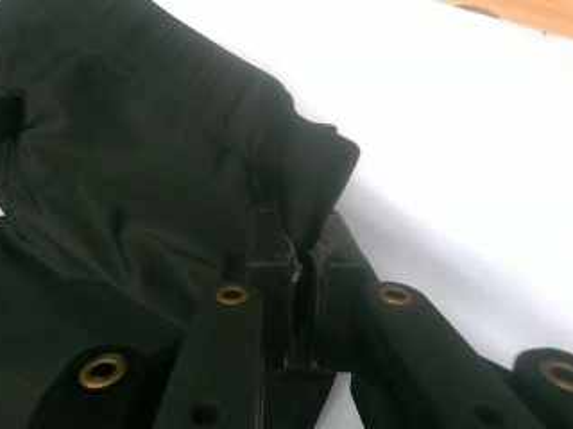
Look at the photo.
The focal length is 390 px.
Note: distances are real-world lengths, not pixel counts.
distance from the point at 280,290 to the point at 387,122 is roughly 7 inches
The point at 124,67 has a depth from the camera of 6 inches.
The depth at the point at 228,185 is 5 inches.
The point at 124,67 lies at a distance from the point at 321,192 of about 4 inches.
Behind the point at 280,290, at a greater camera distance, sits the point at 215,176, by 2 inches.
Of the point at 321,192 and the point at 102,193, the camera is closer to the point at 321,192.
